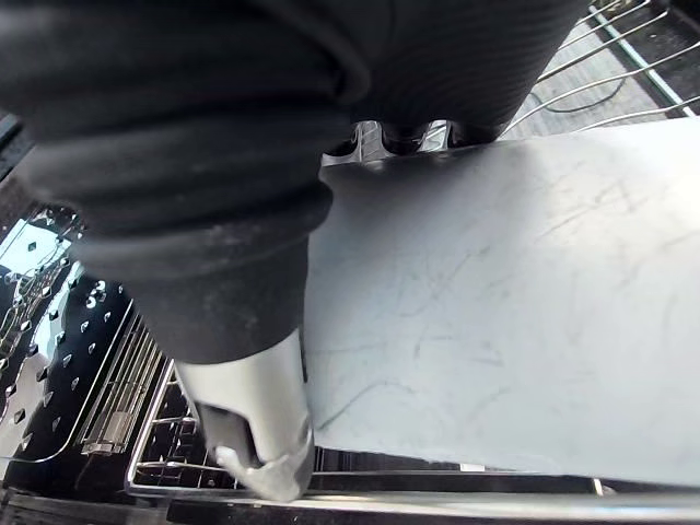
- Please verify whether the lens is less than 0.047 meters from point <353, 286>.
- nope
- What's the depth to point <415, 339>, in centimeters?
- approx. 8.4 centimeters
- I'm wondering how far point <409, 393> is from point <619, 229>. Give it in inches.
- approx. 2.6 inches
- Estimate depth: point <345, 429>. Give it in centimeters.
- approx. 8.2 centimeters
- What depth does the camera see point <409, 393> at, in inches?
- approx. 3.2 inches
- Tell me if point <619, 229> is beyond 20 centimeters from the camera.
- nope
